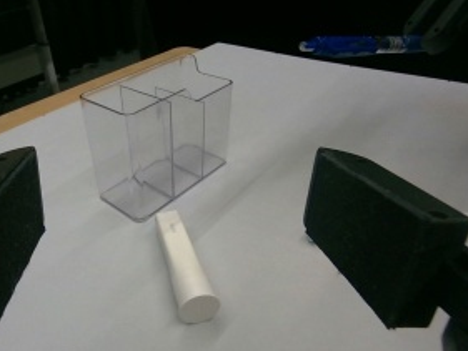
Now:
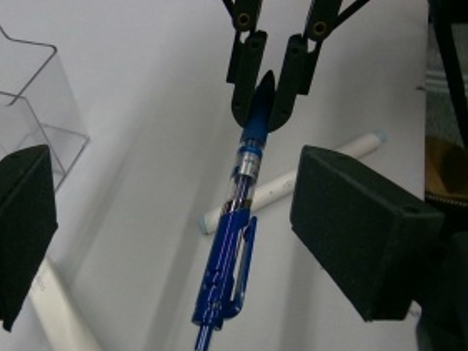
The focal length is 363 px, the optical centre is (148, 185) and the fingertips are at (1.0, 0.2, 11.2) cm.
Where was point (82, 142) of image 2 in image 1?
[220, 163]
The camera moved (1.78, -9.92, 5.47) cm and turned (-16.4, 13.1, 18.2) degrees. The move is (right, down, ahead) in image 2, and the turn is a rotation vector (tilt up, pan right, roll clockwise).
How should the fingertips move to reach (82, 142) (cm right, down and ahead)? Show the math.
Match in image 1: (220, 163)
Lens distortion: small
Corrected for the turn = (220, 163) rotated by (16.4, -13.1, -18.2) degrees = (111, 47)
Disparity in y = 47 - 142 = -95 px
Pixels from centre = 47 - 185 = -138 px
Depth = (focal length × move down - pixels from centre × move ahead) / disparity = (363 × (-9.92) - (-138) × 5.47) / (-95) = (-3600.96 - (-754.86)) / (-95) = -2846.1 / (-95) = 30.0 cm
Right of the camera = (x - centre x) × depth / focal length = (82 - 148) × 30.0 / 363 = -5.5 cm
Down from the camera = (y - centre y) × depth / focal length = (142 - 185) × 30.0 / 363 = -3.6 cm
Offset = (right, down, depth) - fingertips = (-5.5, -3.6, 30.0) - (1.0, 0.2, 11.2) = (-6.5, -3.8, 18.8) cm
Would the fingertips close on that exact spot? no
